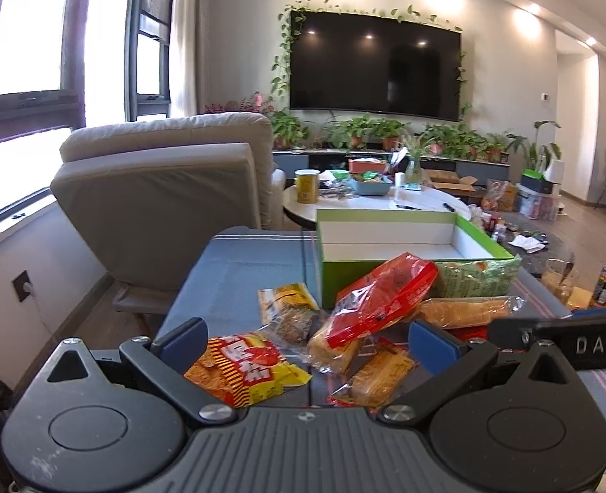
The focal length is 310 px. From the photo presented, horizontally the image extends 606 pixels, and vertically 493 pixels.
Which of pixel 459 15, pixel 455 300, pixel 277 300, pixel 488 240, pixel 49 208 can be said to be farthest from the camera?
pixel 459 15

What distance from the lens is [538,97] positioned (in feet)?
7.87

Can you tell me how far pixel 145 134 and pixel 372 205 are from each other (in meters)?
0.80

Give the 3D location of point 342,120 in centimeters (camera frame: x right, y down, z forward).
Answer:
(34.4, -109.8, 256.4)

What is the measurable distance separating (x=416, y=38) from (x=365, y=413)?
302.0 centimetres

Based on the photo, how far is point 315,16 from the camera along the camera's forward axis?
2.13 metres

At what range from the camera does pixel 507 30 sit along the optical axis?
211.4 cm

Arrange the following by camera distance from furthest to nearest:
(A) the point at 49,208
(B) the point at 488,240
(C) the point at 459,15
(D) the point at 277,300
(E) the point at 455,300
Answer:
1. (C) the point at 459,15
2. (A) the point at 49,208
3. (B) the point at 488,240
4. (D) the point at 277,300
5. (E) the point at 455,300

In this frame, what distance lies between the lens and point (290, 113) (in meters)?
2.52

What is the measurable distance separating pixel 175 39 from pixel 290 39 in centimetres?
94.8

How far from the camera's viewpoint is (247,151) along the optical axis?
629mm

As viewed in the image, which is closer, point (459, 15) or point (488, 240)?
point (488, 240)

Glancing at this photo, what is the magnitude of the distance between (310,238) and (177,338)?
492 mm

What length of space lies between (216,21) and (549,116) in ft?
11.72

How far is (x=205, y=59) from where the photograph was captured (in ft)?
7.11

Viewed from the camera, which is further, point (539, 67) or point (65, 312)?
point (539, 67)

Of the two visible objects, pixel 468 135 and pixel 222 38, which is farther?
pixel 468 135

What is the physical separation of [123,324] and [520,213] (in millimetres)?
3085

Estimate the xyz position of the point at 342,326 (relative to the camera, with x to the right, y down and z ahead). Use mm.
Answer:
(36, 74, 282)

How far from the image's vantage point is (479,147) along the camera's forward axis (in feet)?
8.11

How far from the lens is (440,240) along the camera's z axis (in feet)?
1.84

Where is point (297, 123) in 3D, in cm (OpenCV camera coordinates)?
(-4.6, -99.5, 240.1)

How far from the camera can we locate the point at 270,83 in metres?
2.40
